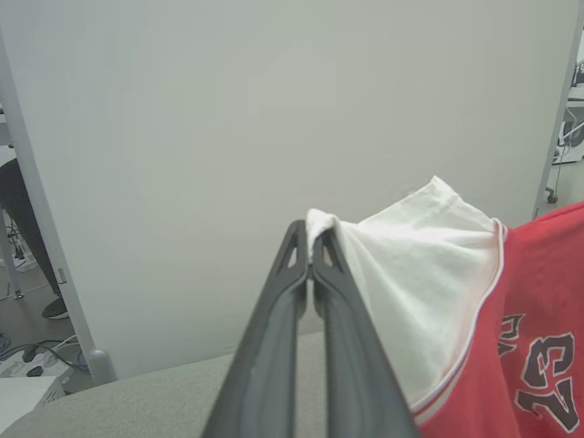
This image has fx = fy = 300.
- the pale wall panel at <274, 121> distance from viewpoint (cm): 57.7
- pixel <157, 231> minus pixel <240, 44> depth (cm): 9.6
- pixel <444, 122> depth from viewpoint (cm): 66.3
- far object pixel <71, 300> vs pixel <19, 93>: pixel <71, 300>
- the pale wall panel at <274, 121> / pixel <482, 66> distance (cm): 48.7
- distance from pixel <225, 225> to pixel <71, 300> (cm): 36.3
- pixel <225, 225> distance to camera (cm): 63.7
